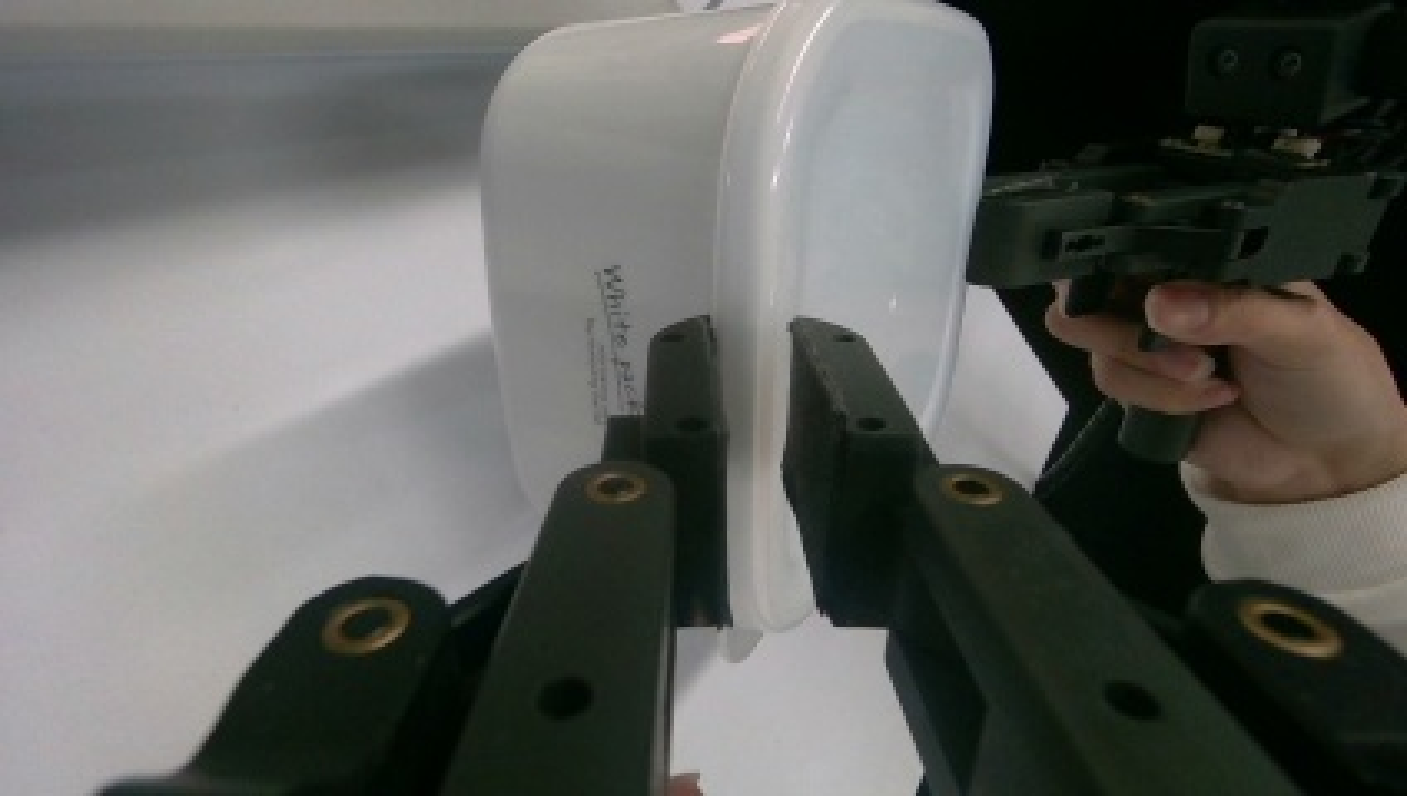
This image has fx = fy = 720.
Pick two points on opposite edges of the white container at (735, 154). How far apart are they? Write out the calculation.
True span ~ 12.5 cm
Opposite edges: (496, 315), (960, 315)
Apparent span = 960 - 496 = 464 px
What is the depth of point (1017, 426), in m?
0.451
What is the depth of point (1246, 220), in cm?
18.7
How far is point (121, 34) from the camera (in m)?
0.165
